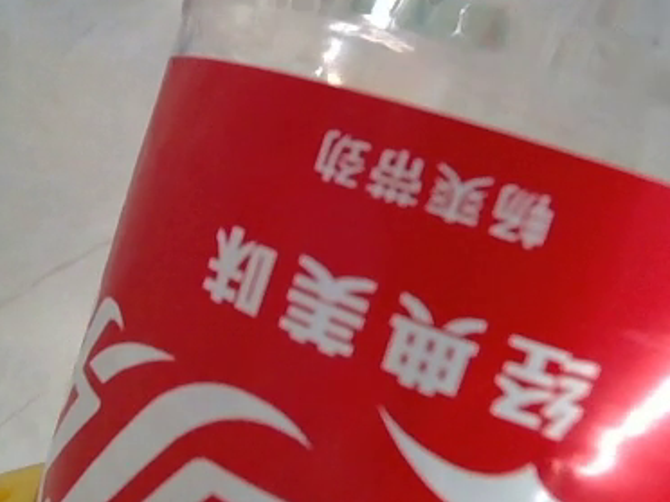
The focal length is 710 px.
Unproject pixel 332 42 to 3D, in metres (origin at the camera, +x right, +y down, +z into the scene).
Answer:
(0.000, -0.018, 0.059)

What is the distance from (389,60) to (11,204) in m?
0.169

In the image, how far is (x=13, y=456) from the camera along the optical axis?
0.605 ft

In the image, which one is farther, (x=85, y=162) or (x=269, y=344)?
(x=85, y=162)

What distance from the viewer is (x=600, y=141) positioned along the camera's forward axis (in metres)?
0.054

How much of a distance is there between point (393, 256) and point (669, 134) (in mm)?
23

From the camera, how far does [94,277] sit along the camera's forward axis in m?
0.206

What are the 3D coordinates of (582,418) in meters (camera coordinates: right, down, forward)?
(0.017, 0.011, 0.050)

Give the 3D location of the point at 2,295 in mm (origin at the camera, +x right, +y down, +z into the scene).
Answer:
(-92, 12, 190)

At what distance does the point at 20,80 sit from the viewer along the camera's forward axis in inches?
8.01

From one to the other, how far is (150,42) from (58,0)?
3.1cm

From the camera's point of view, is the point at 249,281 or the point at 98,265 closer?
the point at 249,281

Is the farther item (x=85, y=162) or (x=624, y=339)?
(x=85, y=162)

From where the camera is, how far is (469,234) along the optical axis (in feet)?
0.167

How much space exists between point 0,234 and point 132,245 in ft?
0.491

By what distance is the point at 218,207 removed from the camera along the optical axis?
5.7 cm

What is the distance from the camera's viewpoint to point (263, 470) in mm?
51

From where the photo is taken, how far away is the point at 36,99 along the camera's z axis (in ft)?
0.674

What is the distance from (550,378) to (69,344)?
0.574 feet

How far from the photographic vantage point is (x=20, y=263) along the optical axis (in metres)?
0.195
